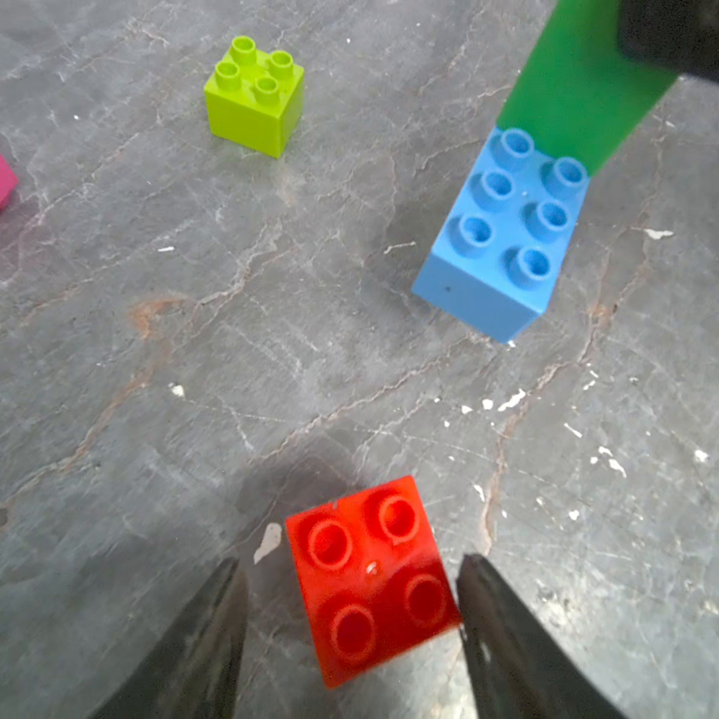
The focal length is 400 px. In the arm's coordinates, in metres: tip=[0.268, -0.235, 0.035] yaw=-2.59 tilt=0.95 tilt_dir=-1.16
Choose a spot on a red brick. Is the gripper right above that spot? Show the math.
Red brick: pixel (370, 578)
Spot straight below the gripper: (351, 589)
Offset right in the image ≈ 0.002 m
Offset up in the image ≈ 0.003 m
Image right, in the arm's axes = (cos(yaw), sin(yaw)) = (cos(-2.59), sin(-2.59)) = (-0.852, -0.524)
Image up, in the arm's axes = (-sin(yaw), cos(yaw)) = (0.524, -0.852)
Move = offset right × image right + offset up × image up = 0.002 × (-0.852, -0.524) + 0.003 × (0.524, -0.852) = (0.000, -0.004) m
Goal = tip + move = (0.268, -0.235) + (0.000, -0.004) = (0.268, -0.239) m
Distance to move = √(0.000² + (-0.004)²) = 0.004 m
Lined up (within 0.02 m)? 0.004 < 0.02, so yes
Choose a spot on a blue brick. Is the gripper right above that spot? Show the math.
Blue brick: pixel (495, 250)
Spot straight below the gripper: (351, 589)
Offset right in the image ≈ 0.032 m
Offset up in the image ≈ 0.072 m
Image right, in the arm's axes = (cos(yaw), sin(yaw)) = (cos(-2.59), sin(-2.59)) = (-0.852, -0.524)
Image up, in the arm's axes = (-sin(yaw), cos(yaw)) = (0.524, -0.852)
Move = offset right × image right + offset up × image up = 0.032 × (-0.852, -0.524) + 0.072 × (0.524, -0.852) = (0.010, -0.078) m
Goal = tip + move = (0.268, -0.235) + (0.010, -0.078) = (0.278, -0.313) m
Distance to move = √(0.010² + (-0.078)²) = 0.079 m
Lined up (within 0.02 m)? 0.079 ≥ 0.02, so no
